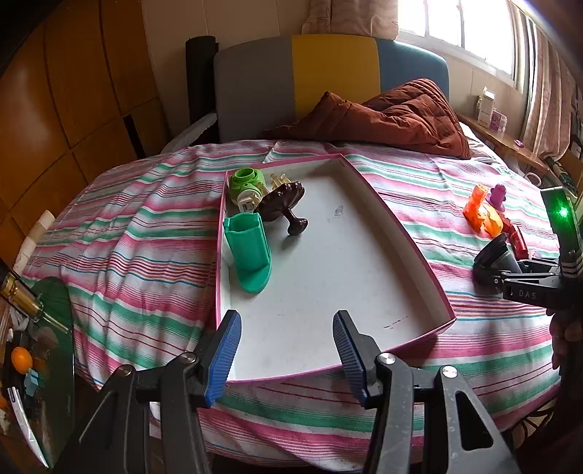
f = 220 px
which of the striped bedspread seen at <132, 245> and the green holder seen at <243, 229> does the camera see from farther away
the striped bedspread

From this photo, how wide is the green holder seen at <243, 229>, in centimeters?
3.4 cm

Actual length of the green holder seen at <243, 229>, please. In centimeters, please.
7.4 cm

